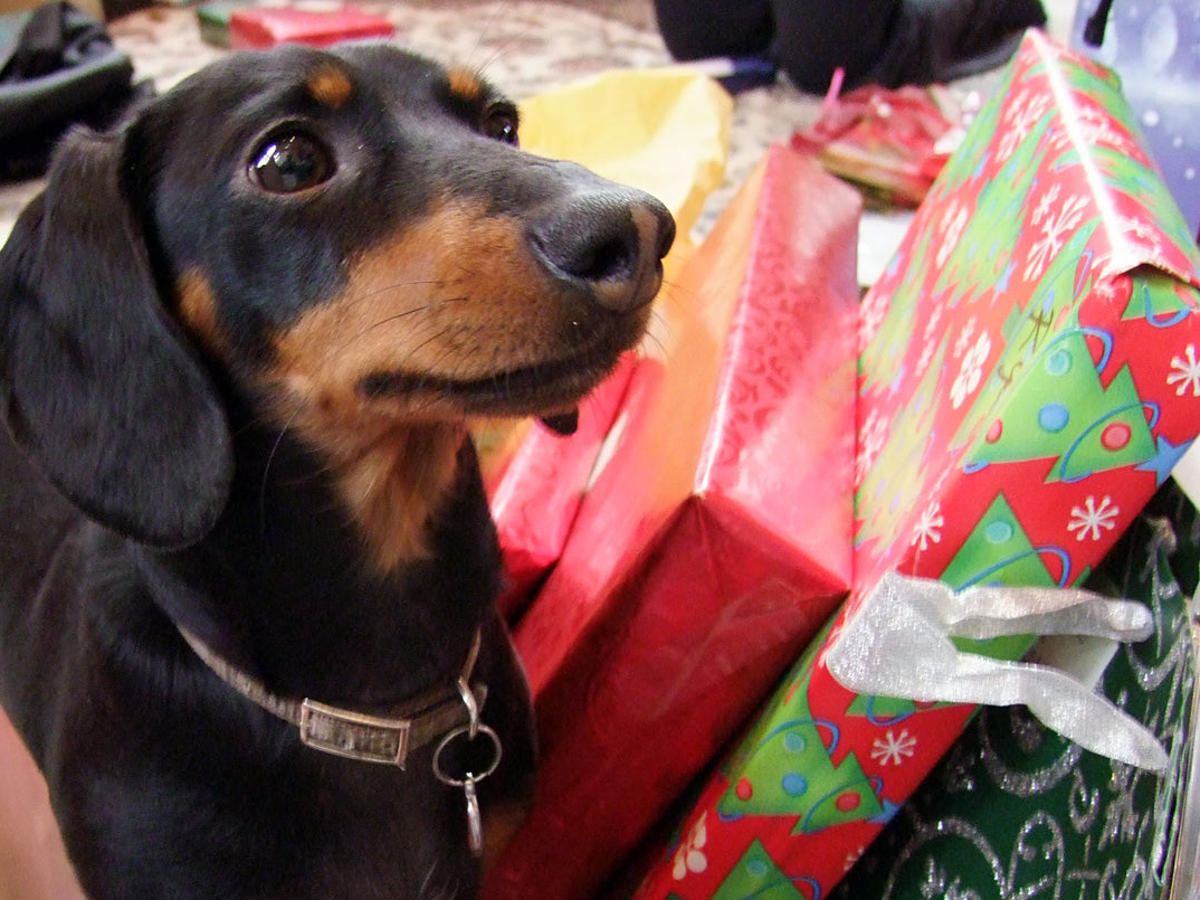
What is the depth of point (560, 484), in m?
0.532
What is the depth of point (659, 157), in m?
0.618
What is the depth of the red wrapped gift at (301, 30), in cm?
115.5
